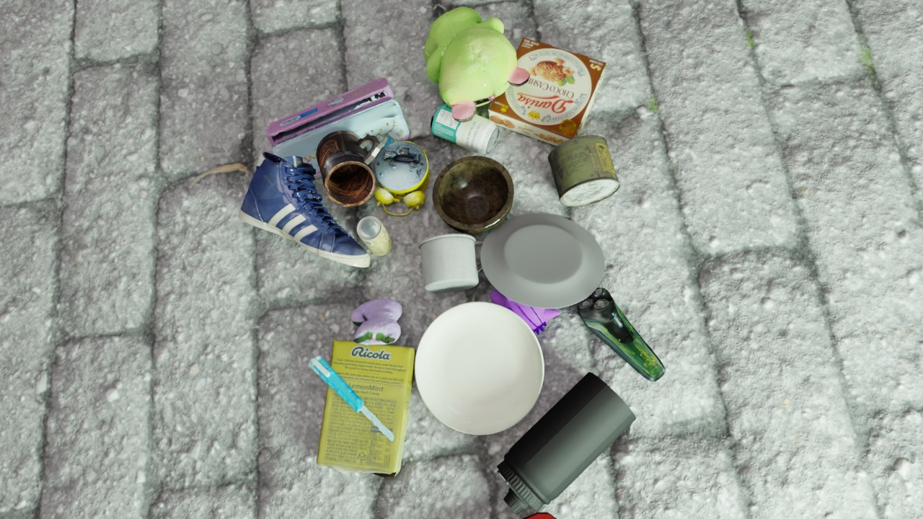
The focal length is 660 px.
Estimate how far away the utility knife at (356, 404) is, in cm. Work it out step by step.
Edges: (312, 358), (394, 439)
Physical span across the view ≈ 15.9 cm
Apparent span = √((394 − 312)² + (439 − 358)²) = 115 px
Distance from the camera = focal length × physical span ÷ apparent span = 660 × 15.9 ÷ 115 = 91.3 cm
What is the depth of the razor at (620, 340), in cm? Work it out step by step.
Edges: (589, 296), (653, 381)
Physical span across the view ≈ 14.8 cm
Apparent span = √((653 − 589)² + (381 − 296)²) = 106 px
Distance from the camera = focal length × physical span ÷ apparent span = 660 × 14.8 ÷ 106 = 92.2 cm
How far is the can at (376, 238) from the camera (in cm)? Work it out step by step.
Edges: (362, 218), (386, 254)
Physical span across the view ≈ 6.5 cm
Apparent span = √((386 − 362)² + (254 − 218)²) = 43 px
Distance from the camera = focal length × physical span ÷ apparent span = 660 × 6.5 ÷ 43 = 99.8 cm
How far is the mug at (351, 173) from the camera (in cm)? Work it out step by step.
Edges: (347, 131), (347, 207)
Physical span across the view ≈ 11.4 cm
Apparent span = 207 − 131 = 76 px
Distance from the camera = focal length × physical span ÷ apparent span = 660 × 11.4 ÷ 76 = 99.0 cm
